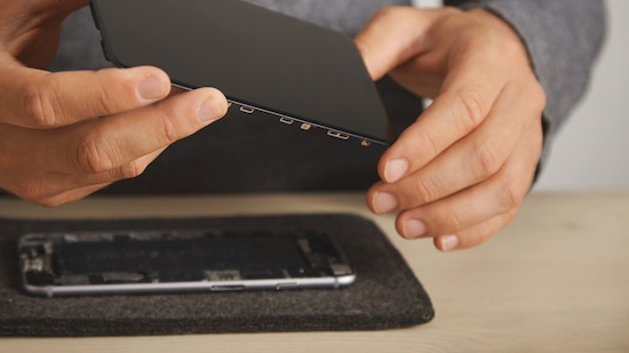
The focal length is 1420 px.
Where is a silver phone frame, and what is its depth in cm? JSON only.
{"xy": [177, 285], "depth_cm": 57.5}
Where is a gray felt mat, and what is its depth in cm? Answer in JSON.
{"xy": [194, 311], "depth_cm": 56.1}
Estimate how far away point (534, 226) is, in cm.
70.6
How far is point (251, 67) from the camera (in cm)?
56.6
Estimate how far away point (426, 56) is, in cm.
67.4
